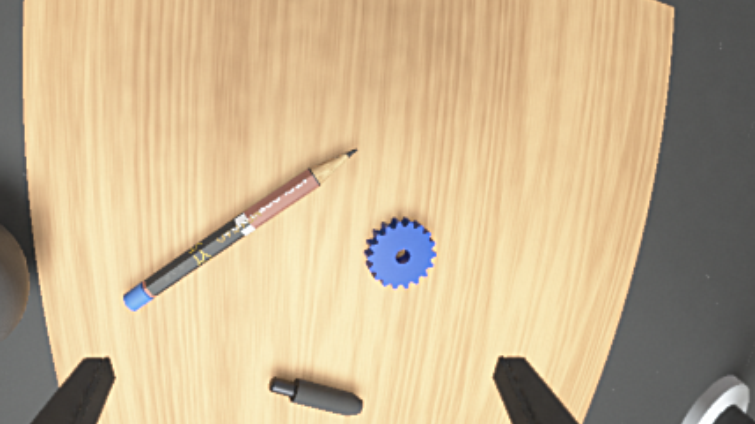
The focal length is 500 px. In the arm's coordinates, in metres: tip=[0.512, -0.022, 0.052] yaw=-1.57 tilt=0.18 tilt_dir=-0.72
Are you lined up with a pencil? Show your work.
Pencil: pixel (233, 231)
Where the gripper would land: (273, 229)
Offset right in the picture ~ -0.019 m
Offset up in the picture ~ 0.003 m
Picture right, in the arm's axes = (cos(yaw), sin(yaw)) = (cos(-1.57), sin(-1.57)) = (0.001, -1.000)
Picture up, in the arm's axes = (-sin(yaw), cos(yaw)) = (1.000, 0.001)
Move = offset right * picture right + offset up * picture up = -0.019 * (0.001, -1.000) + 0.003 * (1.000, 0.001) = (0.003, 0.019) m
Goal = tip + move = (0.512, -0.022) + (0.003, 0.019) = (0.515, -0.003) m
Distance to move = sqrt(0.003**2 + 0.019**2) = 0.019 m
Lined up (within 0.02 m)? 0.019 < 0.02, so yes
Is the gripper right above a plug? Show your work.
Plug: pixel (317, 396)
Where the gripper would land: (273, 229)
Offset right in the picture ~ 0.021 m
Offset up in the picture ~ -0.092 m
Picture right, in the arm's axes = (cos(yaw), sin(yaw)) = (cos(-1.57), sin(-1.57)) = (0.001, -1.000)
Picture up, in the arm's axes = (-sin(yaw), cos(yaw)) = (1.000, 0.001)
Move = offset right * picture right + offset up * picture up = 0.021 * (0.001, -1.000) + (-0.092) * (1.000, 0.001) = (-0.092, -0.021) m
Goal = tip + move = (0.512, -0.022) + (-0.092, -0.021) = (0.420, -0.043) m
Distance to move = sqrt((-0.092)**2 + (-0.021)**2) = 0.094 m
Lined up (within 0.02 m)? 0.094 >= 0.02, so no
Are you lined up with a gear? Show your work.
Gear: pixel (396, 241)
Where the gripper would land: (273, 229)
Offset right in the picture ~ 0.060 m
Offset up in the picture ~ -0.005 m
Picture right, in the arm's axes = (cos(yaw), sin(yaw)) = (cos(-1.57), sin(-1.57)) = (0.001, -1.000)
Picture up, in the arm's axes = (-sin(yaw), cos(yaw)) = (1.000, 0.001)
Move = offset right * picture right + offset up * picture up = 0.060 * (0.001, -1.000) + (-0.005) * (1.000, 0.001) = (-0.005, -0.060) m
Goal = tip + move = (0.512, -0.022) + (-0.005, -0.060) = (0.507, -0.082) m
Distance to move = sqrt((-0.005)**2 + (-0.060)**2) = 0.060 m
Lined up (within 0.02 m)? 0.060 >= 0.02, so no
